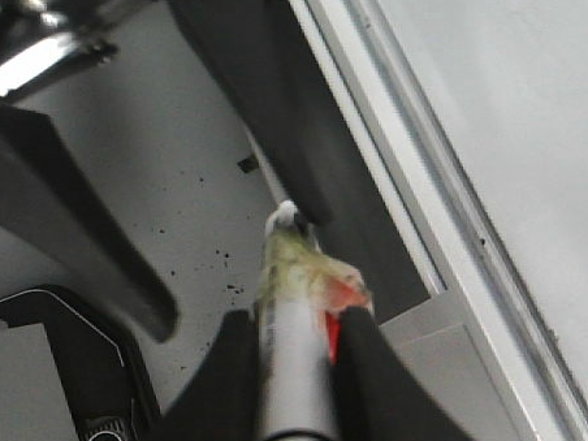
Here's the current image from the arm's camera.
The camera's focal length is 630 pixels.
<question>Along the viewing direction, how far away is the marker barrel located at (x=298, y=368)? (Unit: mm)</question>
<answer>98 mm</answer>
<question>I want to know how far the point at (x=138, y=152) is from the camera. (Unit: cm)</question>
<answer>123.9 cm</answer>
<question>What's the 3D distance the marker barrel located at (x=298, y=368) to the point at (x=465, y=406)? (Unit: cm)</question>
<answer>37.2 cm</answer>
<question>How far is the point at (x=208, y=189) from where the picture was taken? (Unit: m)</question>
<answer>1.232 m</answer>
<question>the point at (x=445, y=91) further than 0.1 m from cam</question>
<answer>yep</answer>
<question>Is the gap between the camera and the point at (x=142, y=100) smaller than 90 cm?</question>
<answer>nope</answer>
